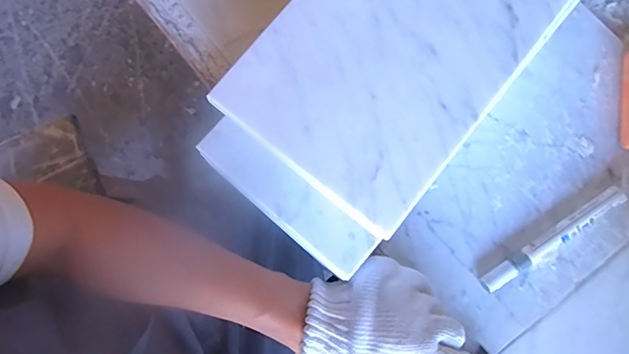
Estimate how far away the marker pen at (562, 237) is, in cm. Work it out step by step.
Opposite edges: (485, 288), (623, 191)
Real span across the line of sight ≈ 14.4 cm
Span in the image = √((623 − 485)² + (288 − 191)²) = 169 px
Focal length ≈ 450 px
Distance from the camera = focal length × real span ÷ span in the image = 450 × 14.4 ÷ 169 = 38.3 cm
